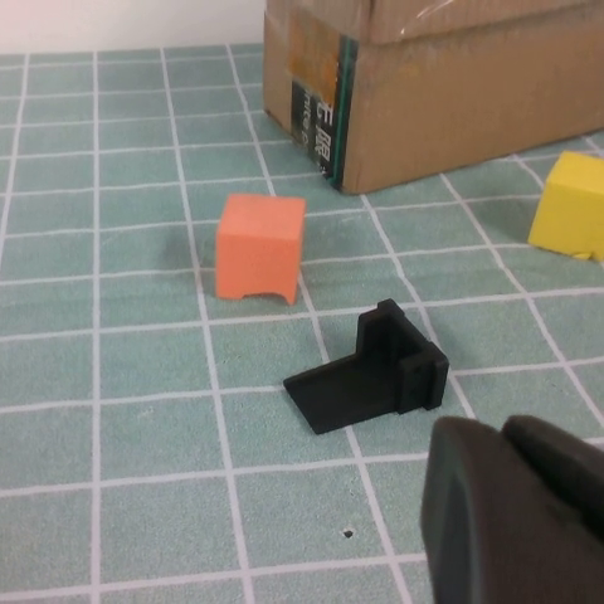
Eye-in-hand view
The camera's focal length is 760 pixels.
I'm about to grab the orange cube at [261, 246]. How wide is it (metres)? 0.036 metres.
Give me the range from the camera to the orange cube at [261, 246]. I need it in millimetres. 329 millimetres.
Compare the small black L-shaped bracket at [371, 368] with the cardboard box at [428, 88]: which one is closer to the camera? The small black L-shaped bracket.
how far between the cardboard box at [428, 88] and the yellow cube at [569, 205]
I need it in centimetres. 8.9 centimetres.
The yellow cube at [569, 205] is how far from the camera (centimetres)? 35.5 centimetres.
